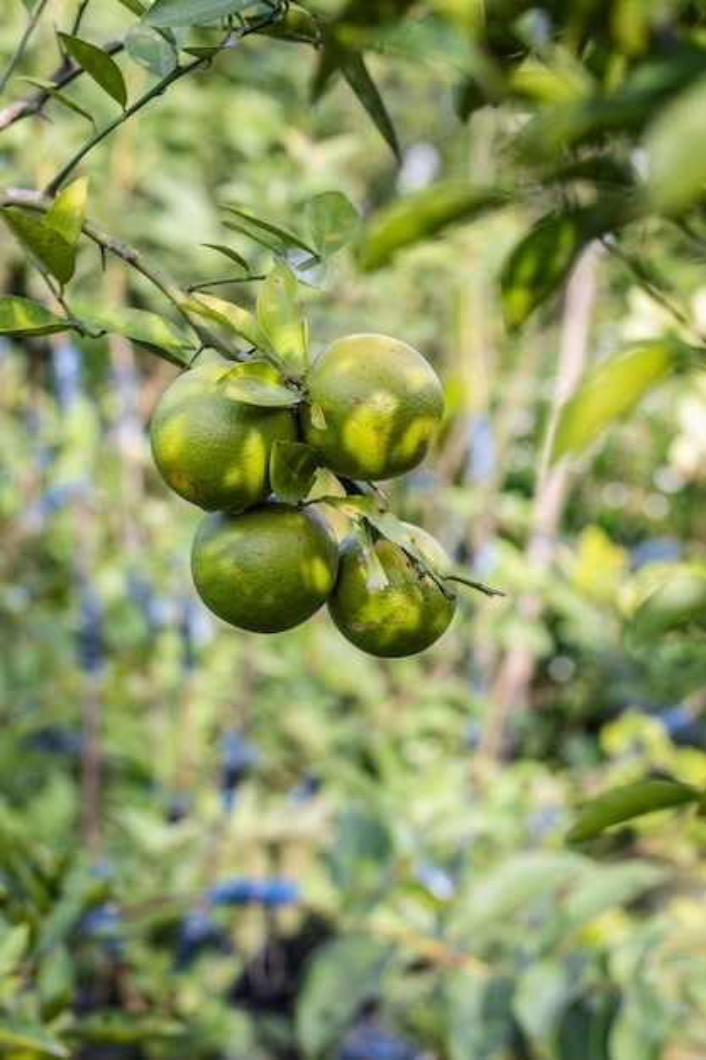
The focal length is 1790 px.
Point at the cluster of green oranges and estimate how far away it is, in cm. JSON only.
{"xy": [297, 541], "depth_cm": 79.3}
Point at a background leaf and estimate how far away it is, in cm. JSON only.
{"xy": [97, 66], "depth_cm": 80.1}
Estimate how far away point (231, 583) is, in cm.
80.2
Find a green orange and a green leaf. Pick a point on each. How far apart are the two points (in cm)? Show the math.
Green orange: pixel (217, 439), depth ≈ 77.8 cm
Green leaf: pixel (422, 219), depth ≈ 65.2 cm
Offset across the image ≈ 11.2 cm
Depth offset = 77.8 - 65.2 = 12.6 cm
Straight-line distance = √(offset across the image² + depth offset²) = √(11.2² + 12.6²) = 16.9 cm
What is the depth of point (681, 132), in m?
0.476
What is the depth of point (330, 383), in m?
0.778
